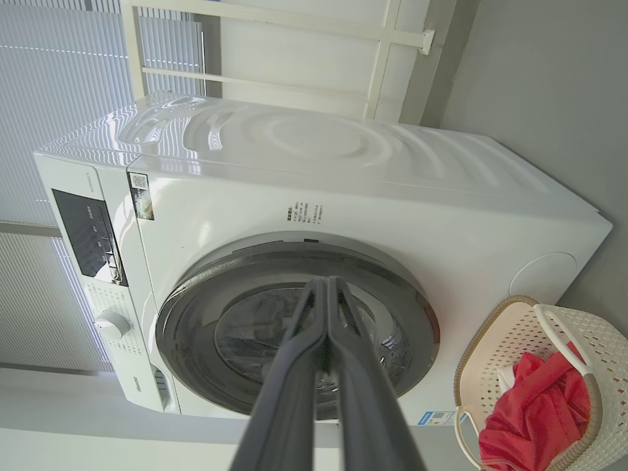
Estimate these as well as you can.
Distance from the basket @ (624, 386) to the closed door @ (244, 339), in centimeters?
~51.9 centimeters
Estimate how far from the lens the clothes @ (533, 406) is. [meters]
~0.393 meters
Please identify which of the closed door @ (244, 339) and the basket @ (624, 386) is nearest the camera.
The basket
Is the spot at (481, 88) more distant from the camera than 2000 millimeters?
No
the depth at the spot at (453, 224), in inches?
~16.8 inches
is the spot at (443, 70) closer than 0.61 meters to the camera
No
